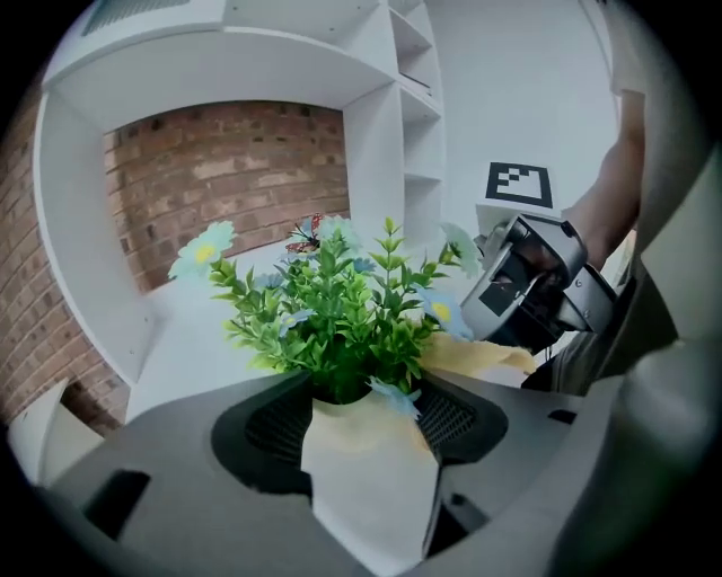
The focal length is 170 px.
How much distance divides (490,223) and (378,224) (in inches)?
17.46

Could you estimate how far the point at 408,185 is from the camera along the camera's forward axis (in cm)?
66.0

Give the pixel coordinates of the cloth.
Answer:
(484,358)

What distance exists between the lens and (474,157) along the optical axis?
44.7cm

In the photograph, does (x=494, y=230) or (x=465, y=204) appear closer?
(x=494, y=230)

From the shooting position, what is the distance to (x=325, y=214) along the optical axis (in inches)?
24.64

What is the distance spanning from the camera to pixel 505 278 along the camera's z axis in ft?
0.325

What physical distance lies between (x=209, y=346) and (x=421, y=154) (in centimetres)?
87.8

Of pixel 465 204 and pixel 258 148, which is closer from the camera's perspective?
pixel 258 148

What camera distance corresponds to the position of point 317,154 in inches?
20.21

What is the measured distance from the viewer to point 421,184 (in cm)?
62.2

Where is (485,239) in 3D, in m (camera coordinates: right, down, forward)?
(0.119, -0.047, 0.141)

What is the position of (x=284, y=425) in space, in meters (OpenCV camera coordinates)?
(-0.034, 0.060, 0.058)

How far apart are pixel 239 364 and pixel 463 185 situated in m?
0.806

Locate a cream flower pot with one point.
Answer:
(367, 475)

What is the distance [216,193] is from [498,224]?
24.39 inches

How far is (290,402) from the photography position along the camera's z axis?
0.207ft

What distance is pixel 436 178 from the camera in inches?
20.90

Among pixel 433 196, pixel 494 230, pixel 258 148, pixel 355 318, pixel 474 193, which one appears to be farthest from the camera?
pixel 433 196
